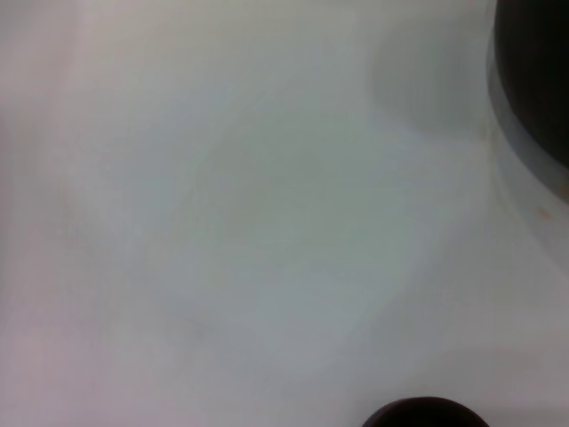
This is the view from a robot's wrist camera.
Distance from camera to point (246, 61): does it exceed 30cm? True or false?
False
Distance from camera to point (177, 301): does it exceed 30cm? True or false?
False
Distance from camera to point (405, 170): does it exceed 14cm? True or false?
True
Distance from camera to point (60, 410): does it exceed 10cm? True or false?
True
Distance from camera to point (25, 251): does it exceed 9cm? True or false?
True
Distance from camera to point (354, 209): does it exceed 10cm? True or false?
True
